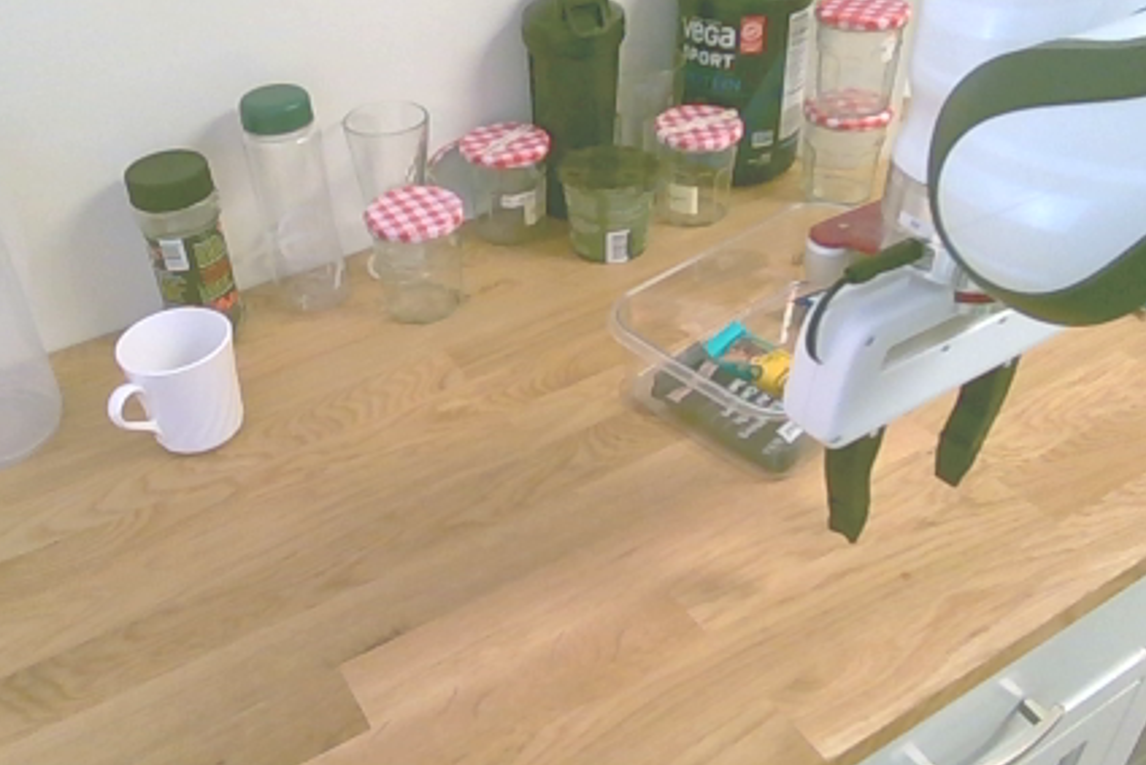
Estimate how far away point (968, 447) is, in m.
0.63
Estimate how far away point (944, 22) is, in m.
0.45
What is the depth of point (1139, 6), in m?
0.41
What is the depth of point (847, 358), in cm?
49.7
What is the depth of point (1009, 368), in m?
0.60
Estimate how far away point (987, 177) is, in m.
0.37
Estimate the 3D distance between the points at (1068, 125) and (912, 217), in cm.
15.9
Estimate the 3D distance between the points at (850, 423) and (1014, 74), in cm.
20.4
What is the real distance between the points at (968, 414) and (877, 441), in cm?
9.7
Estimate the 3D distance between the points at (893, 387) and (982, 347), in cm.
6.7
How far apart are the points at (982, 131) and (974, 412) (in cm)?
29.1
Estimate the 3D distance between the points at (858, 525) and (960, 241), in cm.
25.0
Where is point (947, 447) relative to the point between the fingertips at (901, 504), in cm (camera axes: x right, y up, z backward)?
3.1, 3.3, -0.7
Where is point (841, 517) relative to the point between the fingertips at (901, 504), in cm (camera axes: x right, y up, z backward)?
-4.4, -0.4, 2.6
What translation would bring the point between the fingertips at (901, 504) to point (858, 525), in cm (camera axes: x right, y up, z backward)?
-3.8, -0.7, 3.6
